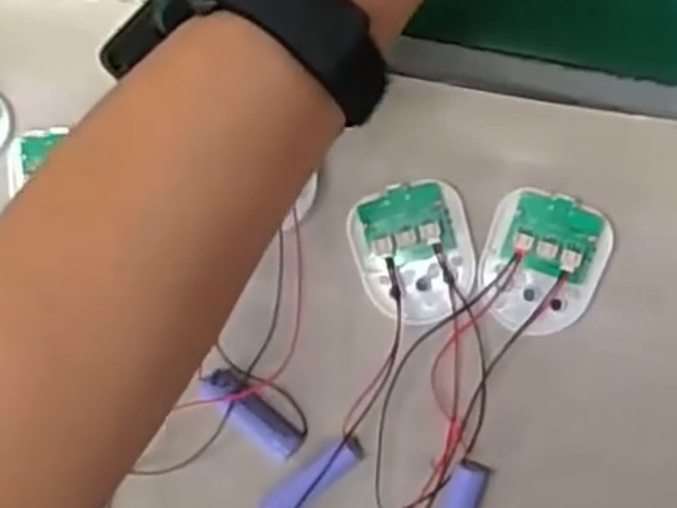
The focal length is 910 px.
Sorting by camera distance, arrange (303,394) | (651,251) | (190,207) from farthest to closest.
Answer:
(303,394) > (651,251) > (190,207)

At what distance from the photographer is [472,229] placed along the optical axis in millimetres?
379

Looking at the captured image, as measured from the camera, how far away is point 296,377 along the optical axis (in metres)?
0.40

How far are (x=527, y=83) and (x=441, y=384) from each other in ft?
0.42

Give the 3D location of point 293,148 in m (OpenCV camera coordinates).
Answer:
(-0.012, -0.030, 0.276)

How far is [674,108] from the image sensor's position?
0.36 meters

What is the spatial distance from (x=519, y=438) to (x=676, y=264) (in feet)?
0.32

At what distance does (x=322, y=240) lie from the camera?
0.39m

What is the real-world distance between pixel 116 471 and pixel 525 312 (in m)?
0.17

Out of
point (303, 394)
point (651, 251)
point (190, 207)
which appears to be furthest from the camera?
point (303, 394)

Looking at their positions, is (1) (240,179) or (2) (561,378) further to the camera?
(2) (561,378)

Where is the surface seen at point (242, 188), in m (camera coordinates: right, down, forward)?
(-0.026, -0.018, 0.265)

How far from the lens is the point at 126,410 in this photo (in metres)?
0.27

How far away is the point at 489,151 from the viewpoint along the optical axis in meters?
0.38

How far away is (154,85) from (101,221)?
0.136 ft

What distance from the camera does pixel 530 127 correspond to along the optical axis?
369mm

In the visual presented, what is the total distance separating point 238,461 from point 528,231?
15.9cm

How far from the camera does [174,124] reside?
262 mm

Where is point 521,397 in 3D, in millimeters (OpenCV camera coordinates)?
(77, 60, 375)

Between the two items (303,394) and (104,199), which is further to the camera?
(303,394)

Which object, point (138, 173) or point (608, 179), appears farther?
point (608, 179)

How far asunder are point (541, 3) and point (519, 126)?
2.40 inches

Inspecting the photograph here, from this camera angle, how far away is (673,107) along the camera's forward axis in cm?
36.5
